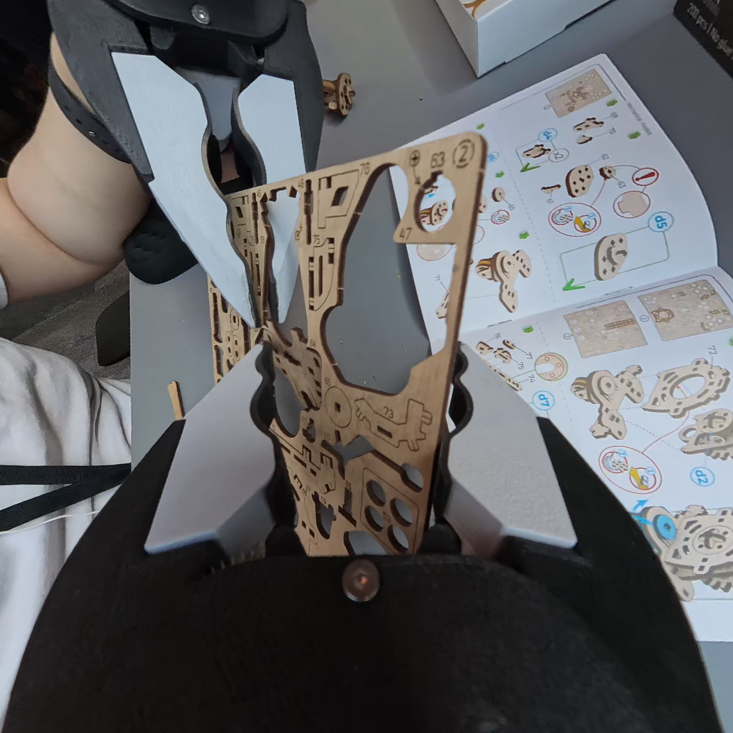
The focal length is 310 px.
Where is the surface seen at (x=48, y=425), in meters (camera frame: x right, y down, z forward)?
(-0.277, 0.052, 0.268)

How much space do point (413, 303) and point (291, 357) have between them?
9.8 centimetres

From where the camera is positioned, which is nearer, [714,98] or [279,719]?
[279,719]

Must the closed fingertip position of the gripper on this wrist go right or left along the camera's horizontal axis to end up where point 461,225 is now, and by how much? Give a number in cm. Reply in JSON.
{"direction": "right", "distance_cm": 2.4}

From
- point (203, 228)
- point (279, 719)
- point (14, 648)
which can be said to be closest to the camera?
point (279, 719)

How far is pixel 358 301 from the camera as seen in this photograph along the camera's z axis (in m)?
0.215

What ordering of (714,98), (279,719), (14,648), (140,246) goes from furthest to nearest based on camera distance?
(140,246), (14,648), (714,98), (279,719)

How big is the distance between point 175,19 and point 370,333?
157 millimetres

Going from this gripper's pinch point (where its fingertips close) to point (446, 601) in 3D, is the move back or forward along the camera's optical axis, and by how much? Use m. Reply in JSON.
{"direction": "back", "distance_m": 0.105}

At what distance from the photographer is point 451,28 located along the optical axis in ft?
0.766

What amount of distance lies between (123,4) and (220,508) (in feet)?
0.535

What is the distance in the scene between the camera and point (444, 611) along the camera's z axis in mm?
47

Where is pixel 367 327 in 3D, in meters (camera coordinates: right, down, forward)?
(0.001, -0.027, 0.209)

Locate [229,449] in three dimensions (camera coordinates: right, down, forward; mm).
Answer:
(-35, 21, 79)

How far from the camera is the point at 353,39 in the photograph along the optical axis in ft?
0.885

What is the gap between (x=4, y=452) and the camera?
23.7cm

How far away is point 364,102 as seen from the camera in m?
0.251

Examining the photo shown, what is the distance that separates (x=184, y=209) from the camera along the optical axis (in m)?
0.119

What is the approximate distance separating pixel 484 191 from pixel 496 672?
218 millimetres

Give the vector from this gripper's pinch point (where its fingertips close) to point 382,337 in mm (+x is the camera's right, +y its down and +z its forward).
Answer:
(12, -6, 51)

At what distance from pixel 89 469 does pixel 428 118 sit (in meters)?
0.394

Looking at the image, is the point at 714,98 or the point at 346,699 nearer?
the point at 346,699

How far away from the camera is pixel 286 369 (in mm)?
141

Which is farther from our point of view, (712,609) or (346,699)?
(712,609)

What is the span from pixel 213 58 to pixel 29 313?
2418 mm

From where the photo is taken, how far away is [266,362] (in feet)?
0.392

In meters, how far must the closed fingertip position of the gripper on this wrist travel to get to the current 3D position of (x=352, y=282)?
0.083
